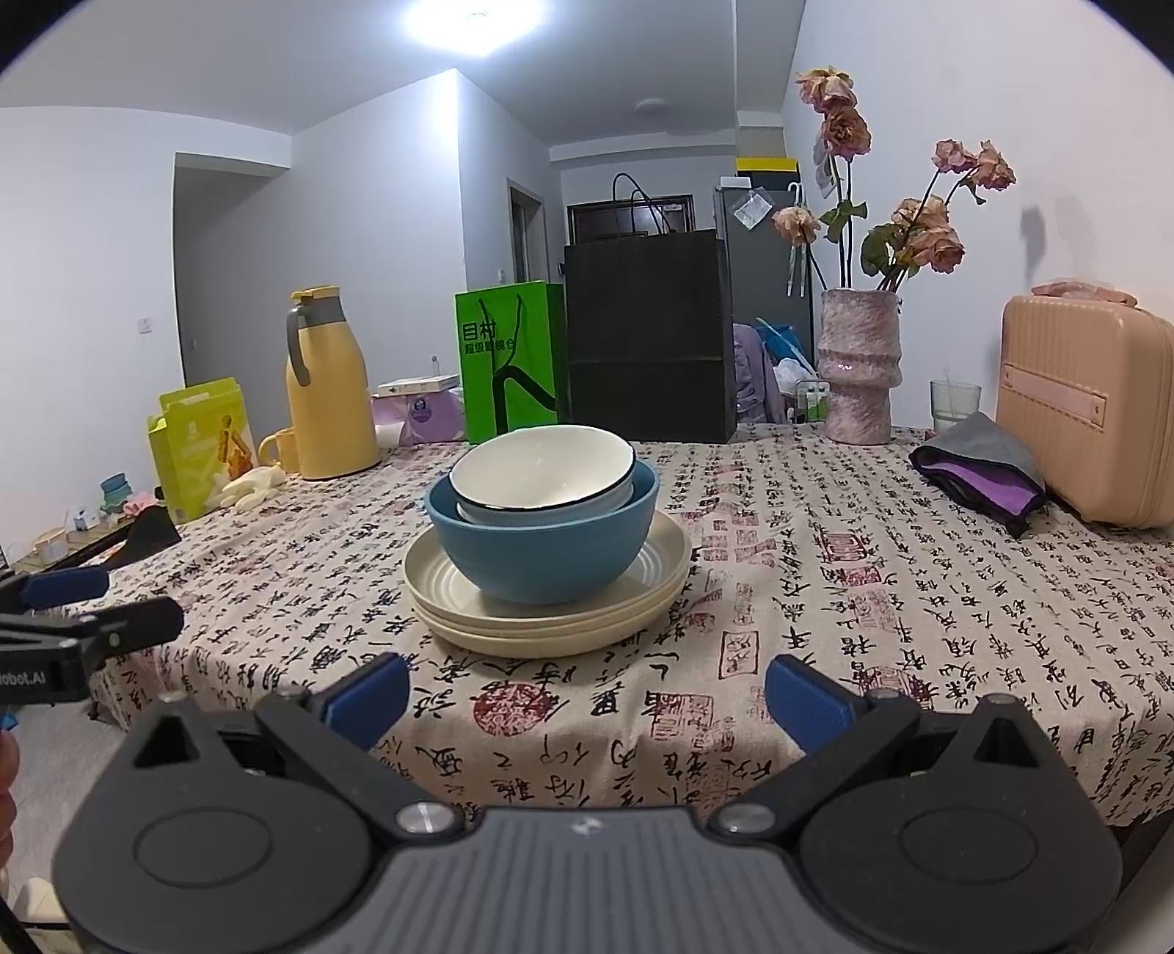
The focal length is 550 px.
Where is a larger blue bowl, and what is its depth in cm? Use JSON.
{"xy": [544, 547], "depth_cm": 28.7}
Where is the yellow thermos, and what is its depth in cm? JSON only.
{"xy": [327, 390], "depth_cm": 77.2}
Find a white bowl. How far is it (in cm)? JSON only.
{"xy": [544, 470], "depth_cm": 35.6}
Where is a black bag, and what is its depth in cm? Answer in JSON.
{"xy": [650, 338], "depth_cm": 79.9}
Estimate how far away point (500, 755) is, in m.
0.26
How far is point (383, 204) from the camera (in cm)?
281.8
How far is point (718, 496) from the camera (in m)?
0.57
